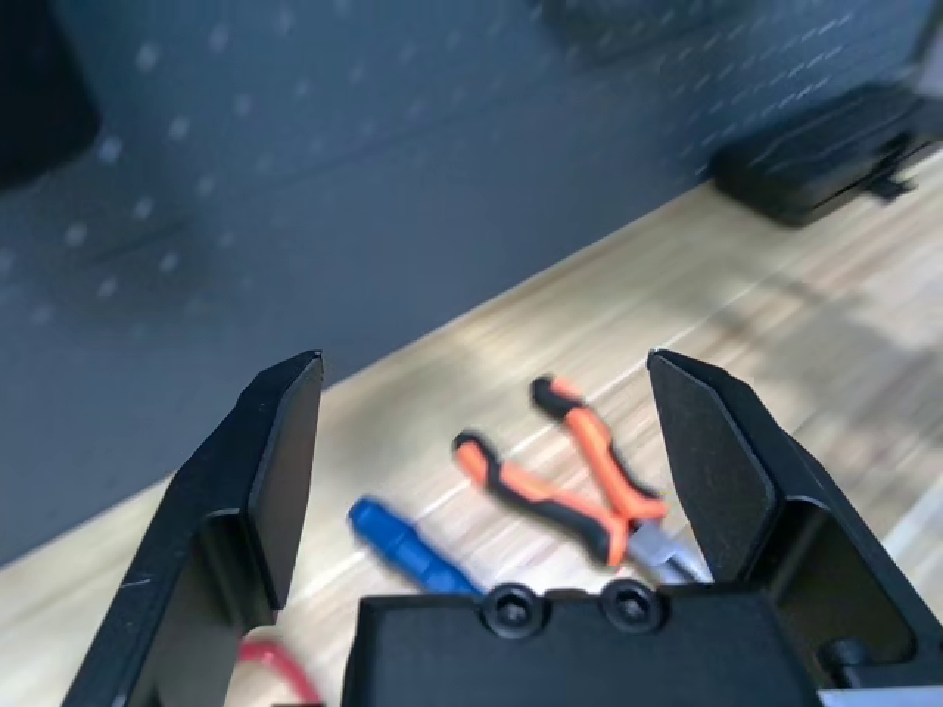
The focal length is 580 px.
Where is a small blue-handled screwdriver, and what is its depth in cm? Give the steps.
Position in the image: (377, 526)
Edges: (398, 570), (425, 541)
Size in pixels = √((425 - 398)² + (570 - 541)²) = 40 px
Actual size ≈ 1.7 cm
Distance = focal length · actual size / size in pixels = 580 · 1.7 / 40 = 24.6 cm
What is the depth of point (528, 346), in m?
0.354
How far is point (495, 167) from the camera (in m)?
0.319
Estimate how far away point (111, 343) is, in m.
0.237
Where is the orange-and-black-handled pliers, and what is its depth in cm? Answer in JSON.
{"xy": [626, 530], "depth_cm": 26.3}
